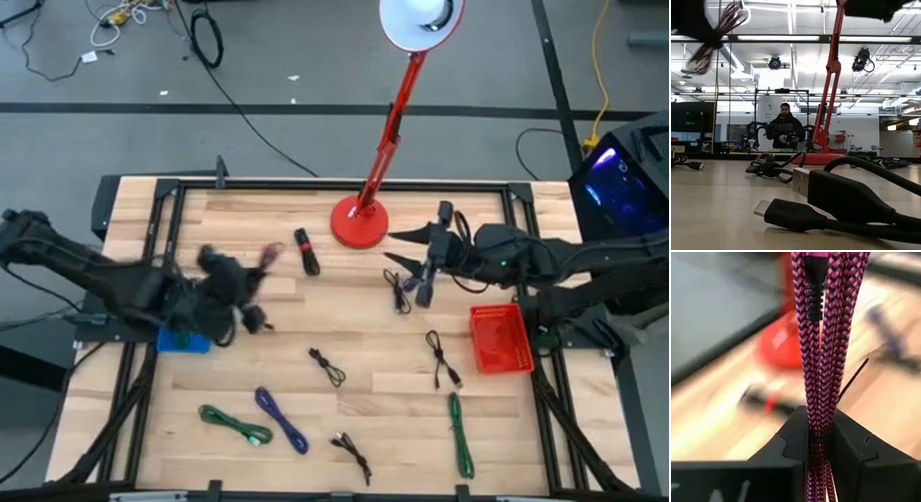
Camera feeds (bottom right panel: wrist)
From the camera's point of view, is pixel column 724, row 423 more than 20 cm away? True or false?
True

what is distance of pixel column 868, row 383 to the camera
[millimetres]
~407 mm

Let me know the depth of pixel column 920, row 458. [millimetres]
~311 mm

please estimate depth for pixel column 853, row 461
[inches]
~2.5 in

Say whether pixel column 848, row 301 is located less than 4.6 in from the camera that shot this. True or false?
True

